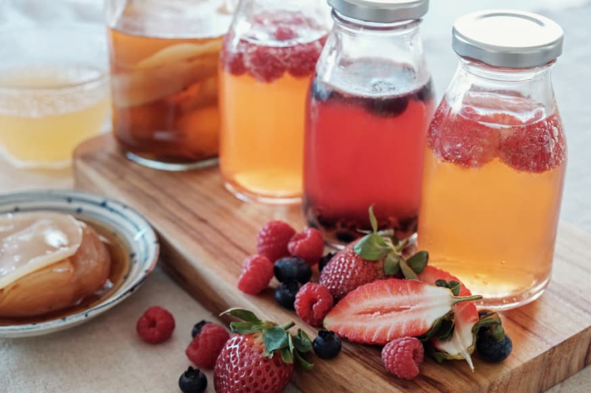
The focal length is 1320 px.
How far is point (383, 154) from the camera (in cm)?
56.3
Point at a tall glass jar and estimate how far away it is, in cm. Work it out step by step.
Location: (495, 160)
Endpoints: (487, 306), (506, 12)
Size in pixels = sqrt((506 - 487)^2 + (306 - 12)^2) = 295 px
True size ≈ 11.5 cm
Distance from the camera = focal length * true size / size in pixels = 1320 * 11.5 / 295 = 51.5 cm
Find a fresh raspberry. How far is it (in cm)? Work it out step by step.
Location: (462, 139)
Endpoints: (431, 125), (496, 154)
Size in pixels = sqrt((496 - 431)^2 + (154 - 125)^2) = 71 px
True size ≈ 2.8 cm
Distance from the camera = focal length * true size / size in pixels = 1320 * 2.8 / 71 = 52.1 cm
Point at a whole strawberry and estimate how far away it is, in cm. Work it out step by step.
Location: (370, 261)
Endpoints: (320, 277), (425, 252)
Size in pixels = sqrt((425 - 320)^2 + (277 - 252)^2) = 108 px
True size ≈ 4.3 cm
Distance from the camera = focal length * true size / size in pixels = 1320 * 4.3 / 108 = 52.6 cm
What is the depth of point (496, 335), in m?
0.498
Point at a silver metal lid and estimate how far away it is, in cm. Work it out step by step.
Location: (507, 38)
Endpoints: (453, 34), (561, 42)
Size in pixels = sqrt((561 - 453)^2 + (42 - 34)^2) = 108 px
True size ≈ 4.1 cm
Distance from the camera = focal length * true size / size in pixels = 1320 * 4.1 / 108 = 50.1 cm
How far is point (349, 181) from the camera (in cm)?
57.1
